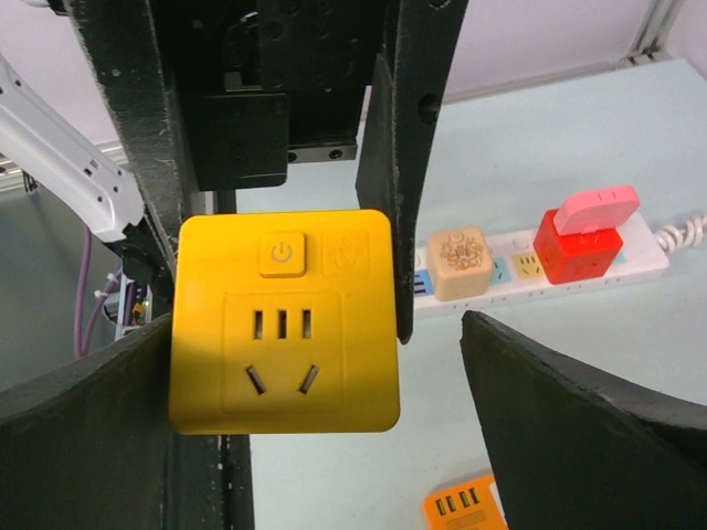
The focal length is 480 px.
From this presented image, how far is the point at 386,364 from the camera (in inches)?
4.66

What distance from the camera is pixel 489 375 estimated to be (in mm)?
130

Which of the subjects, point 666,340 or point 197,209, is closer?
point 197,209

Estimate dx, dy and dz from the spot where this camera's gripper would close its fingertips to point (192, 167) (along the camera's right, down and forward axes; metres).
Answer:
(-0.049, -0.054, 0.022)

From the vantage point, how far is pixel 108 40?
12.0 centimetres

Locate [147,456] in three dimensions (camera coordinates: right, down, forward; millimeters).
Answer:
(-52, 48, 116)

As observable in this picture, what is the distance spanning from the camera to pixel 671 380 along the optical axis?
492mm

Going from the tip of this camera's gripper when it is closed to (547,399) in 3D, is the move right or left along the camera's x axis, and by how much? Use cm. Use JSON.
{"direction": "right", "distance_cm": 4.8}

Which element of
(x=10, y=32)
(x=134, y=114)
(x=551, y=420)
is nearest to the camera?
(x=551, y=420)

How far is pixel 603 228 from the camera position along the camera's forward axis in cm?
48.2

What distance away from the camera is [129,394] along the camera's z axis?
0.105 meters

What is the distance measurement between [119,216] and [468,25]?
583mm

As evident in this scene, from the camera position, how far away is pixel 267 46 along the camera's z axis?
149 millimetres

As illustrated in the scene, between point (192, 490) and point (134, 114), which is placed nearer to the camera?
point (134, 114)

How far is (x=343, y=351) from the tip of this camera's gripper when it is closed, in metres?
0.031

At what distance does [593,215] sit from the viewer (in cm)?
45.7

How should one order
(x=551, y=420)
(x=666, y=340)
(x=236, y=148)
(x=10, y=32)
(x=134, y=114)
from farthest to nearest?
(x=10, y=32), (x=666, y=340), (x=236, y=148), (x=134, y=114), (x=551, y=420)

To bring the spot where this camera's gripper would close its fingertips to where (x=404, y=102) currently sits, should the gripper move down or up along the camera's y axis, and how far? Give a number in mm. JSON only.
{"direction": "up", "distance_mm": 67}

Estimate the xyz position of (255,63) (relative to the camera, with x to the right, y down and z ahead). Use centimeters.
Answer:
(-3.5, -7.1, 16.4)

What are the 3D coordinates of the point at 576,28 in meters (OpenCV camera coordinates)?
(0.349, -0.373, 0.767)

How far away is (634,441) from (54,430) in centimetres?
9.1

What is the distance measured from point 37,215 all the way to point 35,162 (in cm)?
36.6

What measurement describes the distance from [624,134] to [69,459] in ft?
2.499

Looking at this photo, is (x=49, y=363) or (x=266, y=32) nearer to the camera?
(x=266, y=32)

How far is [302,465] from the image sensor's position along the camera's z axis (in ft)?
1.557

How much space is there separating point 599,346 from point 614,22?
1.825ft

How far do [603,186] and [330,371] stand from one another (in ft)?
2.046
